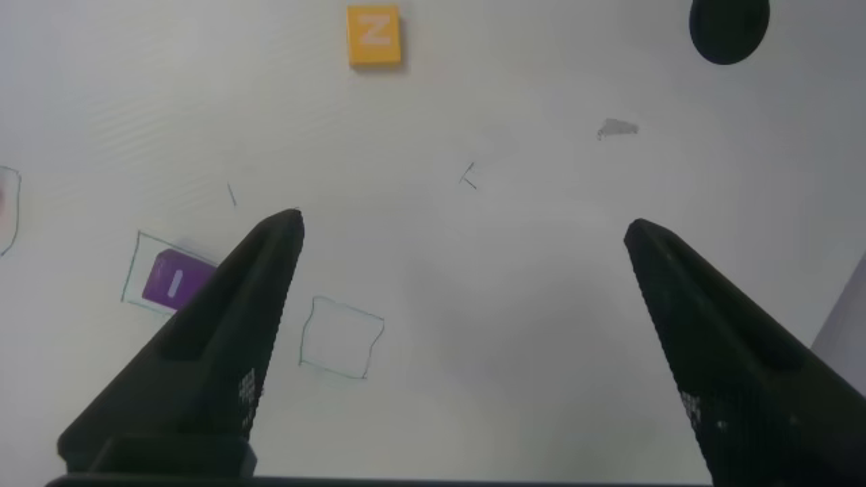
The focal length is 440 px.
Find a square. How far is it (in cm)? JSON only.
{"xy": [371, 19], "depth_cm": 24.2}
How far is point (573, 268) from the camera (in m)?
0.31
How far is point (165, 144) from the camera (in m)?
0.25
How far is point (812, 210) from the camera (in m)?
0.33
